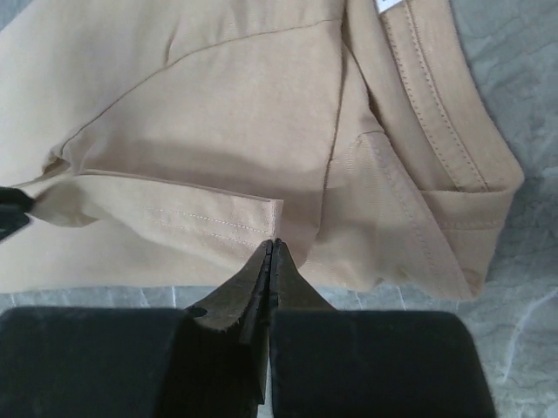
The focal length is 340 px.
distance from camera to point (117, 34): 0.218 m.
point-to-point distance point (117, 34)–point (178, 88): 0.058 m.
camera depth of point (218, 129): 0.202 m.
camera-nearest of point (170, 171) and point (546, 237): Point (546, 237).
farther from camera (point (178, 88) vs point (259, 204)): Point (178, 88).
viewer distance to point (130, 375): 0.030 m.
